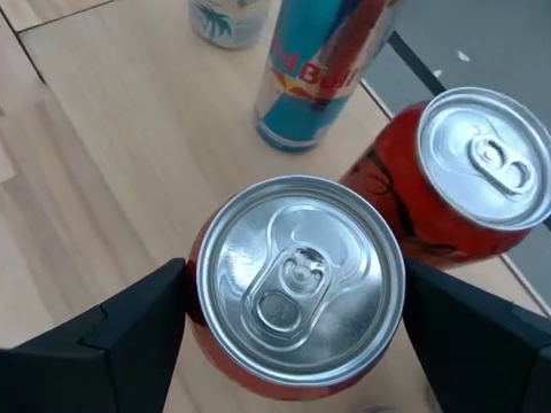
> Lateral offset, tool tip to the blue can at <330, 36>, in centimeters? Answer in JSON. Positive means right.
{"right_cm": 1.8}
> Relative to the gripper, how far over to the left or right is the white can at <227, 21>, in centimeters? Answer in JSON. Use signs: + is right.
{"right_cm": -3.3}
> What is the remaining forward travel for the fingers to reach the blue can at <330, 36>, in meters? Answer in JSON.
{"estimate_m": 0.076}
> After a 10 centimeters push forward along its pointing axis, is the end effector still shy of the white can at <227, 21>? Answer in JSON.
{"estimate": true}
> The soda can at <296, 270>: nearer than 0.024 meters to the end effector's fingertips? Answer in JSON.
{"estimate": true}
